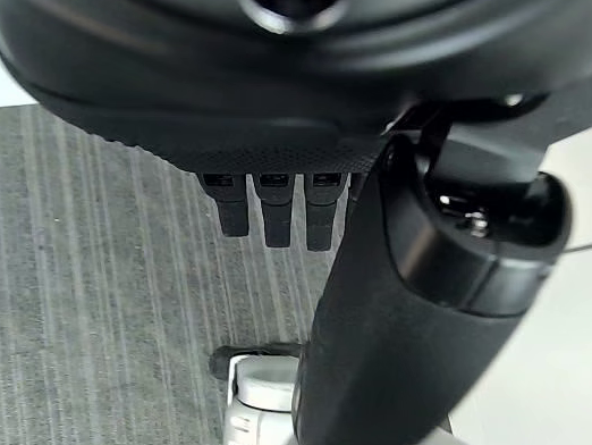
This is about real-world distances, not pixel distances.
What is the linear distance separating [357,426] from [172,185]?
0.596 m

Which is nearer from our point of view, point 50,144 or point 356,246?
point 356,246

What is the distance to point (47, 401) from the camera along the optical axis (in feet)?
1.752

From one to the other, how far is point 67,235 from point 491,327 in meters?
0.660

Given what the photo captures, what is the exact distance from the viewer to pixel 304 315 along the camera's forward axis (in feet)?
2.019

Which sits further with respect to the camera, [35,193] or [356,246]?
[35,193]

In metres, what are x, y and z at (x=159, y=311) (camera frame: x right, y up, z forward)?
(-0.229, -0.149, 0.578)

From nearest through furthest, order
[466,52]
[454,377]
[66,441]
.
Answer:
[466,52], [454,377], [66,441]

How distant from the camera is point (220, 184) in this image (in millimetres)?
127

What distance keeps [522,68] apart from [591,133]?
34.6 cm

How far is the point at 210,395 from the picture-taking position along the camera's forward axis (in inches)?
22.40

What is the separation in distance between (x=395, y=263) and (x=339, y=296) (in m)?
0.020

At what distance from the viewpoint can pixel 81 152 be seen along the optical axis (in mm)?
605

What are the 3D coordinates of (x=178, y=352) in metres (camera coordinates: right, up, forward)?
(-0.195, -0.217, 0.572)

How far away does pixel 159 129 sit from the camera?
6.6 cm

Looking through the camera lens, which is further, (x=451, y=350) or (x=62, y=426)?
(x=62, y=426)

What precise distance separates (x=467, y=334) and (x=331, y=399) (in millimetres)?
41

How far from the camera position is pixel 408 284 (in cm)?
6.1

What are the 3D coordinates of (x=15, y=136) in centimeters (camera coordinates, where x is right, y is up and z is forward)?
(-47.4, 14.4, 59.4)

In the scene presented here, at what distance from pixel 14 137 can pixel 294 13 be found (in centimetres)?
73.3

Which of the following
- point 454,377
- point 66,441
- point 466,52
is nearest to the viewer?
point 466,52

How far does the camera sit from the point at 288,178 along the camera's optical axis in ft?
0.387

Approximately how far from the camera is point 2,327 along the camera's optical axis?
54.1 centimetres
